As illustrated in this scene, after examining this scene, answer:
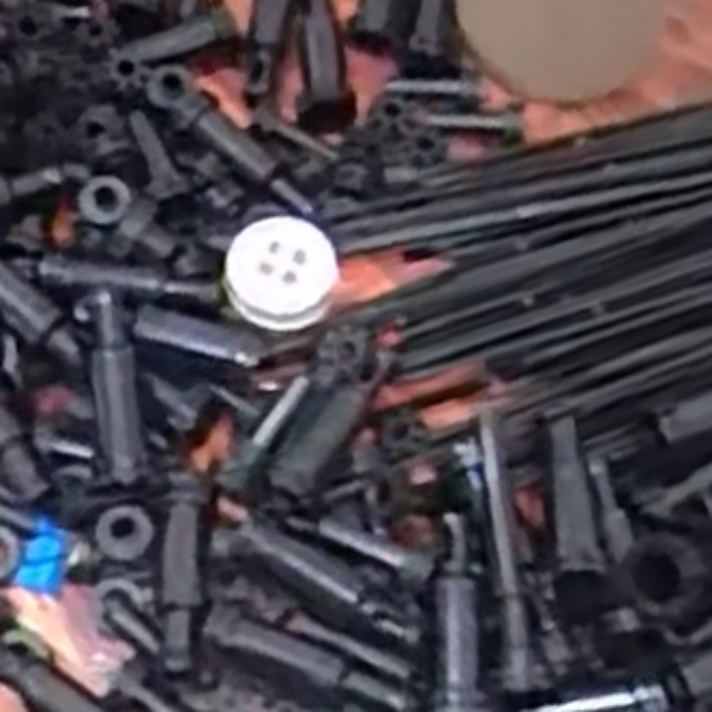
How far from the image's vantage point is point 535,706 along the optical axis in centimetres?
52.0

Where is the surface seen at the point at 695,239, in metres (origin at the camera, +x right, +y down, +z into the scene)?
(0.127, -0.045, 0.609)

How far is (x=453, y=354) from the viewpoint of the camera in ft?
1.915

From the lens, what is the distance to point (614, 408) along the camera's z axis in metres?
0.573

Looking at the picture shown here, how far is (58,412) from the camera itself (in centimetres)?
56.4

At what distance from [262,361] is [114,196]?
86 mm

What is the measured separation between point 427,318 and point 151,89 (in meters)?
0.141

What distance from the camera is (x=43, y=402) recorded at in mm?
561

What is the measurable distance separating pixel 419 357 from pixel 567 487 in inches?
3.02

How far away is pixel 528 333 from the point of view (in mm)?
590

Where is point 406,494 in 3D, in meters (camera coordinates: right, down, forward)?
(0.017, 0.047, 0.554)

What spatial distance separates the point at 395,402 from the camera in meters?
0.574

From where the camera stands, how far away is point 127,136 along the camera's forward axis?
59.7 cm

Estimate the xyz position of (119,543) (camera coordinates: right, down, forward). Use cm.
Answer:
(-8.0, 6.3, 53.6)

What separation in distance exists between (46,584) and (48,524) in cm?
2.1

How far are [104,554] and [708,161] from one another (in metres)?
0.278

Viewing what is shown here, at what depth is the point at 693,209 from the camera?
2.019ft

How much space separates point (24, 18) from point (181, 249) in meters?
0.115
